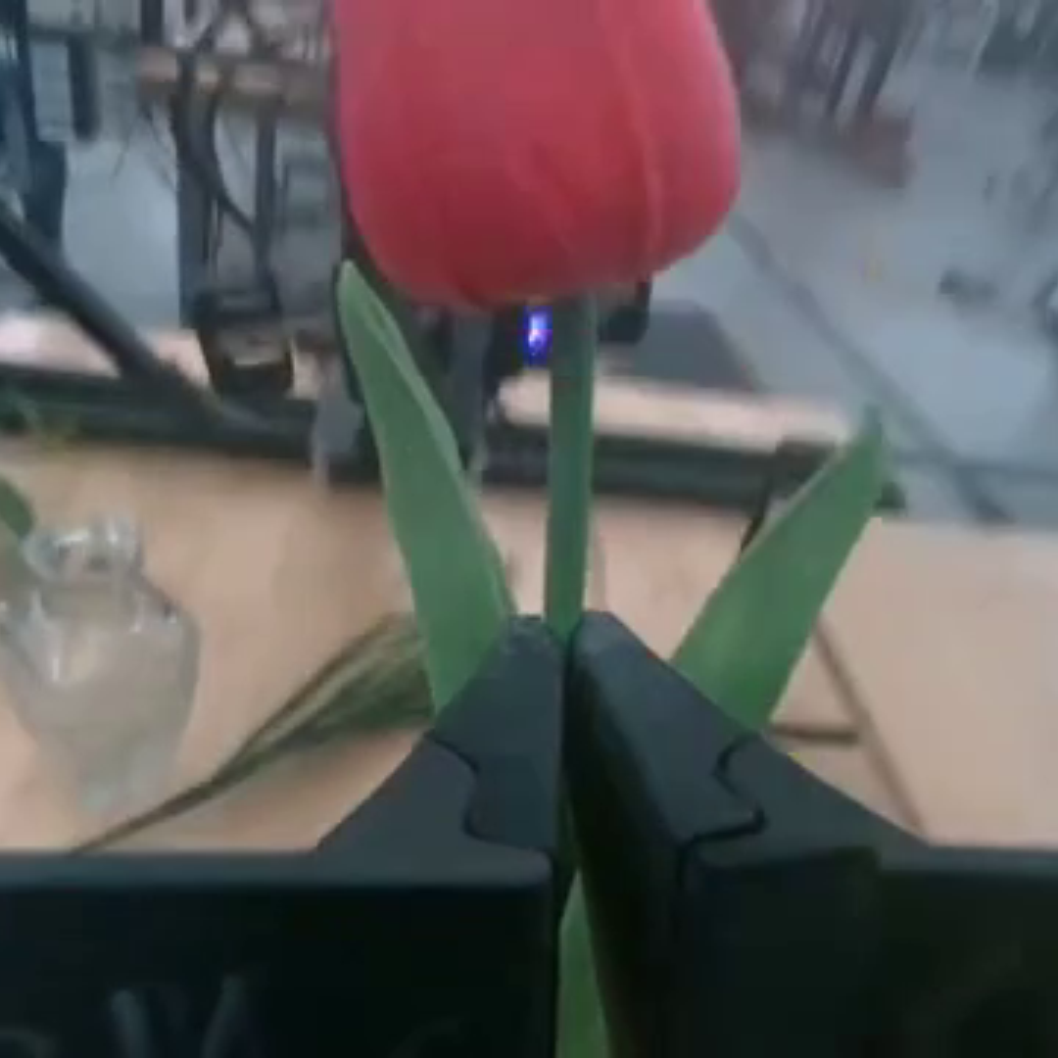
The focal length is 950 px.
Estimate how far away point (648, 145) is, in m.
0.088
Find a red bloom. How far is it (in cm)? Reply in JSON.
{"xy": [533, 113], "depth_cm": 8.6}
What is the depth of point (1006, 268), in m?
3.979
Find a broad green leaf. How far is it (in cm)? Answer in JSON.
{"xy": [742, 648], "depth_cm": 12.7}
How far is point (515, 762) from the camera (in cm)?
7.3
